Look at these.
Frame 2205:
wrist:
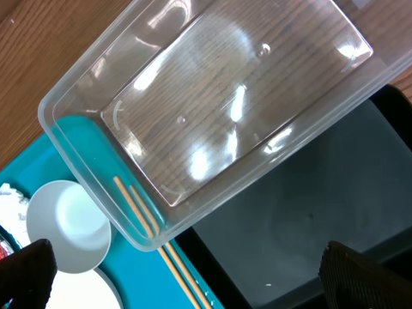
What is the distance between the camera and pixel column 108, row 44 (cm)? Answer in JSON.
{"value_cm": 25.0}
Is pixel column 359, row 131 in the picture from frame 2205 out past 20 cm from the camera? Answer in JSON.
{"value": true}
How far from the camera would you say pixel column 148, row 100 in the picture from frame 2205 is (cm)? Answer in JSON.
{"value_cm": 34.3}
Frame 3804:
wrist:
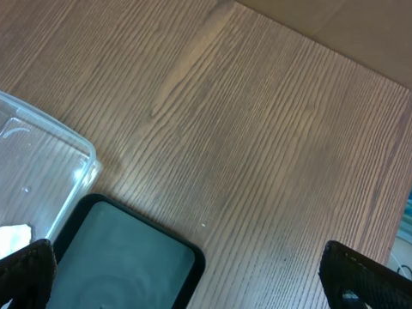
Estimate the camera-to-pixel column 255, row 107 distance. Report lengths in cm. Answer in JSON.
{"value_cm": 45.3}
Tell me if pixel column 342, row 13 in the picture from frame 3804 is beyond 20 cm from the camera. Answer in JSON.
{"value": true}
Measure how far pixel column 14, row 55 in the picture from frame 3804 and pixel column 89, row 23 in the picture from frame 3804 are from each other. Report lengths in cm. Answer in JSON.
{"value_cm": 12.9}
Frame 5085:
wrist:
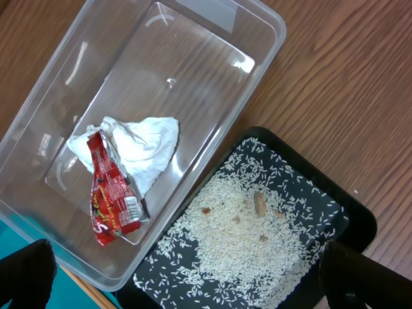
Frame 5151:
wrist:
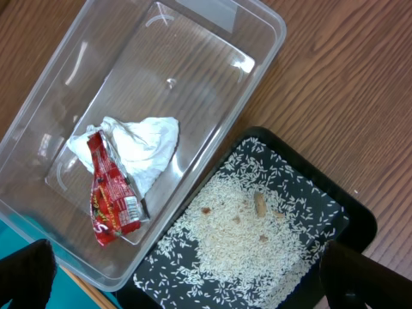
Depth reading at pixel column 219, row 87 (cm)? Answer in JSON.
{"value_cm": 36.3}
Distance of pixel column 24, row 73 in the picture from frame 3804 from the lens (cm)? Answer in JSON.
{"value_cm": 41.5}
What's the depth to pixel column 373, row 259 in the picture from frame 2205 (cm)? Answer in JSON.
{"value_cm": 31.9}
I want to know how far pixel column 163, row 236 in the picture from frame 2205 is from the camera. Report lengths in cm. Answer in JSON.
{"value_cm": 26.6}
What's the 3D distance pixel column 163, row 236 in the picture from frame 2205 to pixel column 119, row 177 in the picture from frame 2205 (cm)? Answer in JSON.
{"value_cm": 12.0}
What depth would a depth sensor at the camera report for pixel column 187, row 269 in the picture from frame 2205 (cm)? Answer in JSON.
{"value_cm": 35.4}
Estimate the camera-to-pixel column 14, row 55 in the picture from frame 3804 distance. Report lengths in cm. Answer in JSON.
{"value_cm": 41.9}
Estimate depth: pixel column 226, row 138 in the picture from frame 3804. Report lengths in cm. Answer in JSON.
{"value_cm": 43.6}
